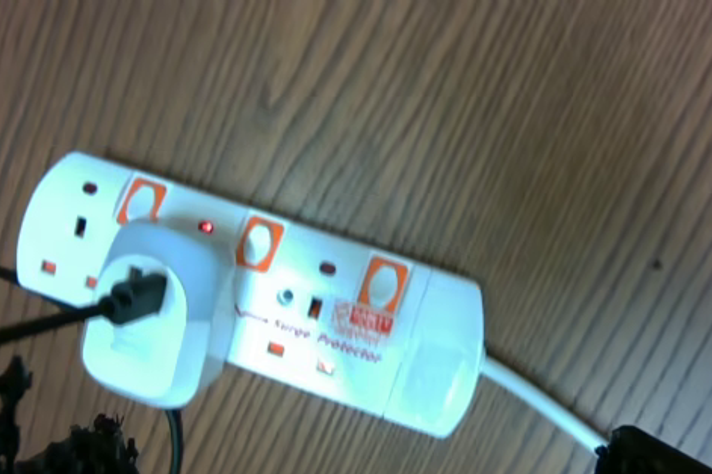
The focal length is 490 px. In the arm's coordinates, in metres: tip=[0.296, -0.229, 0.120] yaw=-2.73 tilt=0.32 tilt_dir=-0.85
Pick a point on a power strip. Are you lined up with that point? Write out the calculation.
Power strip: at (343, 319)
Where the gripper would land: (402, 326)
Gap right in the image ≈ -0.024 m
Gap up in the image ≈ 0.002 m
Image right, in the arm's axes = (cos(yaw), sin(yaw)) = (cos(-2.73), sin(-2.73)) = (-0.916, -0.400)
Image up, in the arm's axes = (-sin(yaw), cos(yaw)) = (0.400, -0.916)
Move = gap right × image right + gap up × image up = -0.024 × (-0.916, -0.400) + 0.002 × (0.400, -0.916) = (0.023, 0.008) m
New position = tip + move = (0.296, -0.229) + (0.023, 0.008) = (0.319, -0.221) m
Distance to move = √(0.023² + 0.008²) = 0.024 m
Lined up (within 0.02 m)? 0.024 ≥ 0.02, so no
